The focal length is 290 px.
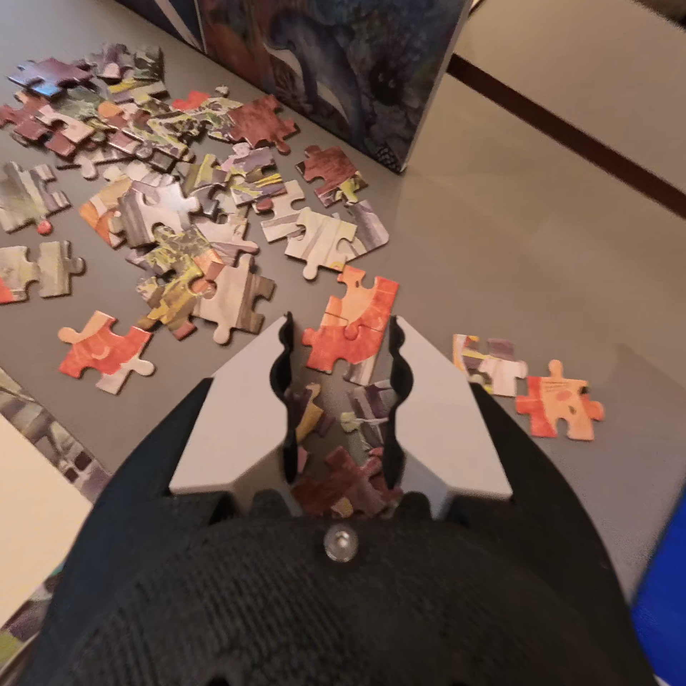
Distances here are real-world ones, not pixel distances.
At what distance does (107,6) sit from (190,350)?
24.9 cm

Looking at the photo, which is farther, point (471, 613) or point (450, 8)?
point (450, 8)

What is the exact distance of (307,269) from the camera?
0.162 m

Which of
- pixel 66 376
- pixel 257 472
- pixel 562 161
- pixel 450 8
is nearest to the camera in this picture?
pixel 257 472

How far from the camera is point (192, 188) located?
16.5cm

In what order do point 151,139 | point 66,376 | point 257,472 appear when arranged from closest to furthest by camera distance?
point 257,472 → point 66,376 → point 151,139

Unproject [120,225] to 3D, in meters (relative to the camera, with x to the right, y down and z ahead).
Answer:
(-0.119, -0.063, 0.154)

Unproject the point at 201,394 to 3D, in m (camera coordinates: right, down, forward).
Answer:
(-0.042, 0.015, 0.085)

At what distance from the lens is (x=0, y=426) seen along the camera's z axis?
0.133m

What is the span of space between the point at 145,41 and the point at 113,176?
0.348 feet

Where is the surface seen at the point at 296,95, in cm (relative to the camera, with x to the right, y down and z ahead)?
(-2.9, -15.4, 17.9)

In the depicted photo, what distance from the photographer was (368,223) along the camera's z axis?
172mm

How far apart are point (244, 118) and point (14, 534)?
243mm

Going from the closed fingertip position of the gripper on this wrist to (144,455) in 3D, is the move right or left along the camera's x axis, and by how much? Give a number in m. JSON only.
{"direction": "left", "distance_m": 0.047}

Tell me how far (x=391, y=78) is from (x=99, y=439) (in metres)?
0.226

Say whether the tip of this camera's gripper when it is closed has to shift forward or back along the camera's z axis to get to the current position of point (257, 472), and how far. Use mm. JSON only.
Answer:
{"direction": "back", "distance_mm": 87}

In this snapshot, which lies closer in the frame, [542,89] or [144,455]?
[144,455]

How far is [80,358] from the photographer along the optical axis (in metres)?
0.142

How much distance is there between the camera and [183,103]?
18.0 centimetres

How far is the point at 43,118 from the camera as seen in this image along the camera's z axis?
16.2 centimetres

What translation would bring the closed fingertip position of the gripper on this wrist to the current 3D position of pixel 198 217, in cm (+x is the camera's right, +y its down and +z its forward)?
(-8.2, -5.7, 1.0)

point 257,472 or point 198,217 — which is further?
point 198,217

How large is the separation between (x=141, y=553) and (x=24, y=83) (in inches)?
10.51

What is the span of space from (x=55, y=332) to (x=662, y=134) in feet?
1.341

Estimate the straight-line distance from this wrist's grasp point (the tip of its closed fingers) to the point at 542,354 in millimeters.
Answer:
115

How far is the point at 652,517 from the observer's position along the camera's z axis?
0.146 meters

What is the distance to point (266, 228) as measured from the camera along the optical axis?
0.544ft
